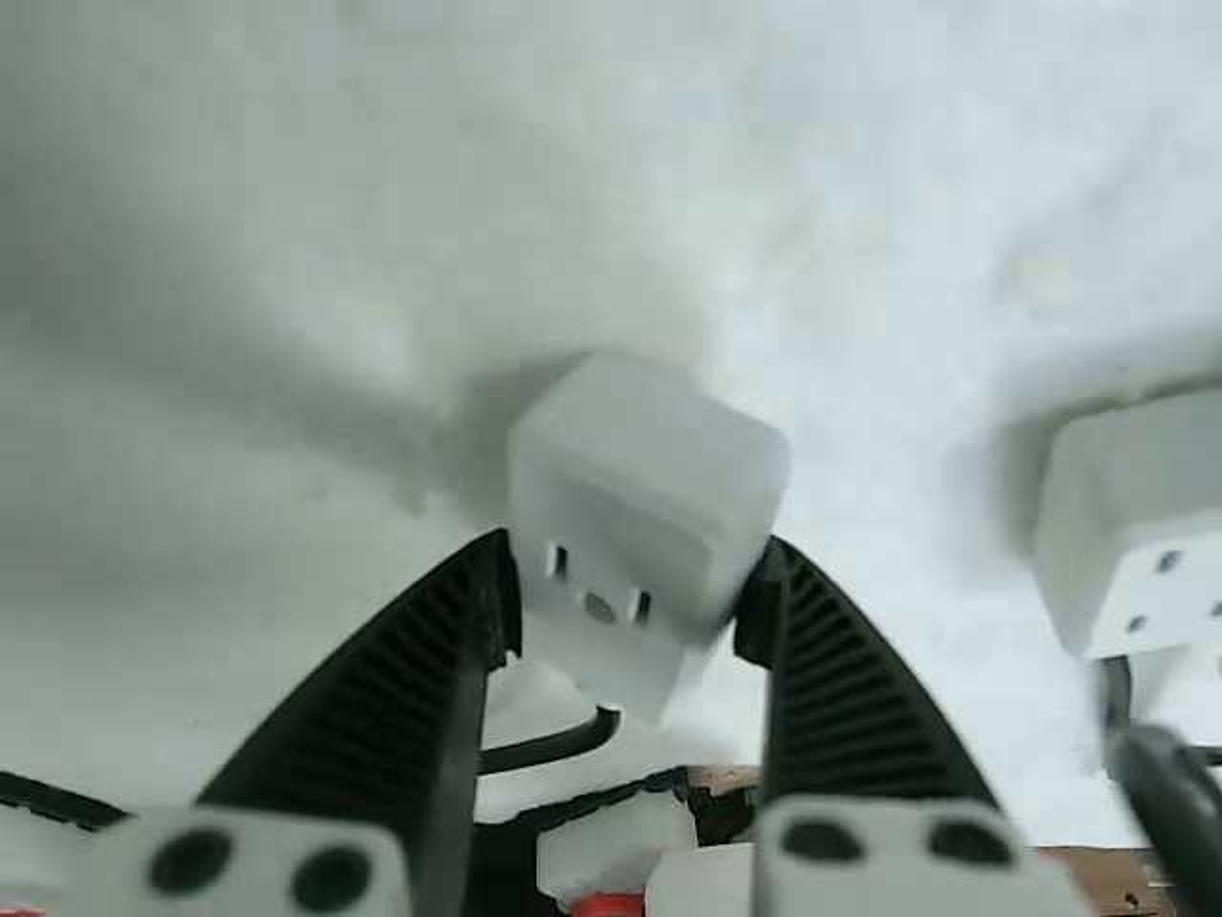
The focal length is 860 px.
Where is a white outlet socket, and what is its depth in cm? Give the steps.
Location: (646, 501)
Endpoints: (506, 471), (740, 588)
Span in pixels = √((740 − 506)² + (588 − 471)²) = 262 px
True span ≈ 3.6 cm
Distance = focal length × true span / span in pixels = 860 × 3.6 / 262 = 11.8 cm
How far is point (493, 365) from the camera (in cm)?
11.7
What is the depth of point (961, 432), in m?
0.130
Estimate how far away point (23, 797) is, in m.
0.212
